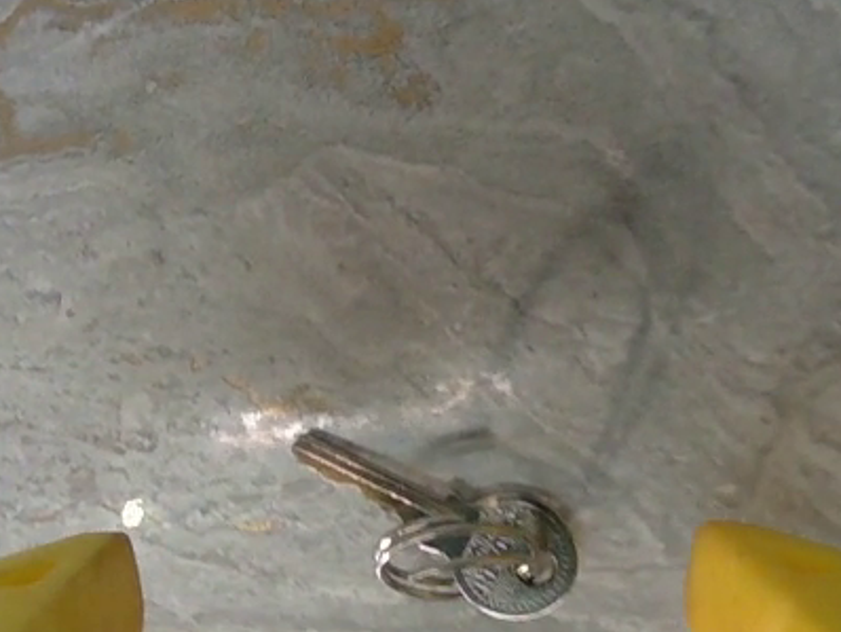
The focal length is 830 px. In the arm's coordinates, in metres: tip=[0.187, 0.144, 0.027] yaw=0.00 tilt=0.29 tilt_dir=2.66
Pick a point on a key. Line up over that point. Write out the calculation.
Key: at (436, 521)
Spot straight below the gripper: (447, 488)
Error right in the image ~ -0.002 m
Error up in the image ~ -0.005 m
Image right, in the arm's axes = (cos(yaw), sin(yaw)) = (cos(0.00), sin(0.00)) = (1.000, 0.000)
Image up, in the arm's axes = (-sin(yaw), cos(yaw)) = (0.000, 1.000)
Move = error right * image right + error up * image up = -0.002 * (1.000, 0.000) + (-0.005) * (0.000, 1.000) = (-0.002, -0.005) m
Goal = tip + move = (0.187, 0.144) + (-0.002, -0.005) = (0.185, 0.139) m
Length of the move = sqrt((-0.002)**2 + (-0.005)**2) = 0.005 m
Lined up before the move (within 0.02 m)? 0.005 < 0.02, so yes
